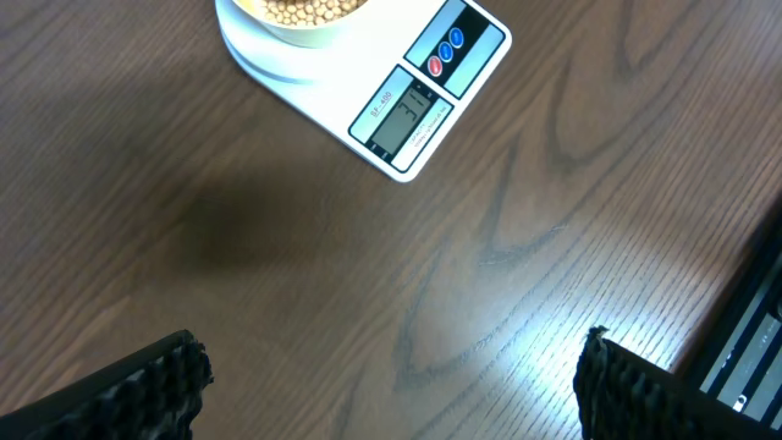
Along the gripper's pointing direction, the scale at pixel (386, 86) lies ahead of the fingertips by 0.249 metres.
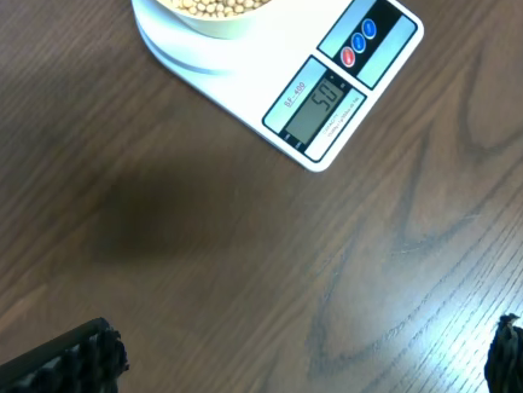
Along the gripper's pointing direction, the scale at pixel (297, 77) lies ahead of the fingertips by 0.249 metres.
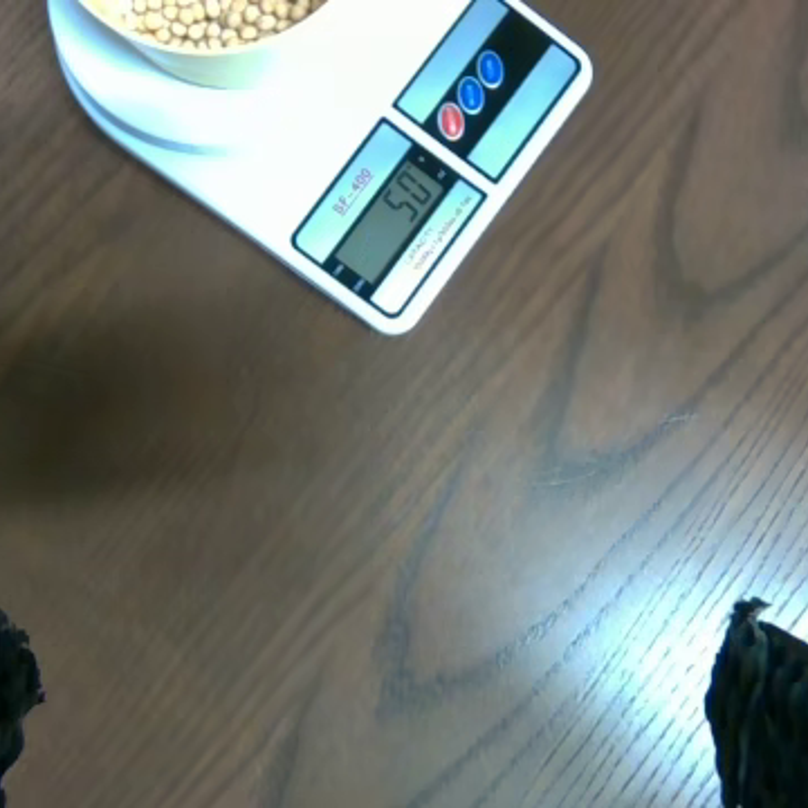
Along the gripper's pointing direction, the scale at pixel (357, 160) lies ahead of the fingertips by 0.249 metres.
